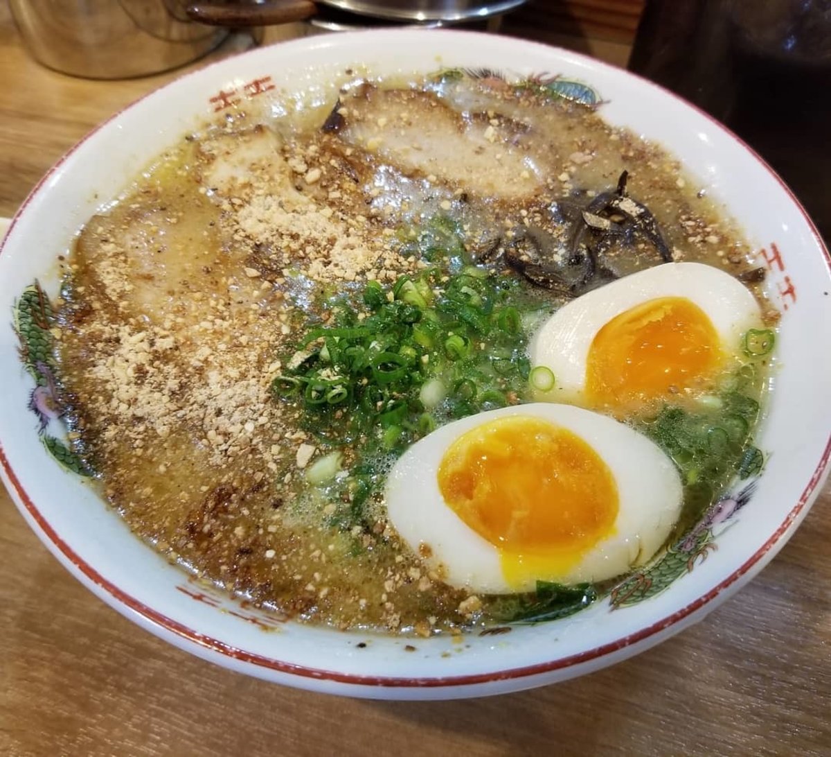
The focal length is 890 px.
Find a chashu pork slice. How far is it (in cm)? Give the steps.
Position in the image: (440, 143)
Endpoints: (337, 107), (543, 178)
Apparent size = sqrt((543 - 337)^2 + (178 - 107)^2) = 218 px
Real size ≈ 5.8 cm
Distance from the camera = focal length * real size / apparent size = 890 * 5.8 / 218 = 23.7 cm
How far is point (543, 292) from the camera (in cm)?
21.2
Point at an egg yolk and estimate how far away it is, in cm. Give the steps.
Position in the image: (529, 494)
Endpoints: (453, 442), (599, 539)
Apparent size = sqrt((599 - 453)^2 + (539 - 442)^2) = 175 px
Real size ≈ 3.3 cm
Distance from the camera = focal length * real size / apparent size = 890 * 3.3 / 175 = 16.8 cm
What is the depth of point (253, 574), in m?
0.17
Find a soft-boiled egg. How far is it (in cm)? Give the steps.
Position in the image: (532, 498)
Endpoints: (388, 502), (680, 492)
Apparent size = sqrt((680 - 388)^2 + (502 - 492)^2) = 292 px
Real size ≈ 5.6 cm
Distance from the camera = focal length * real size / apparent size = 890 * 5.6 / 292 = 17.1 cm
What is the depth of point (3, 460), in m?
0.17
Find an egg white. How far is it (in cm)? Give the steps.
Position in the image: (483, 557)
Endpoints: (388, 515), (680, 490)
Apparent size = sqrt((680 - 388)^2 + (515 - 490)^2) = 293 px
Real size ≈ 5.7 cm
Distance from the camera = focal length * real size / apparent size = 890 * 5.7 / 293 = 17.3 cm
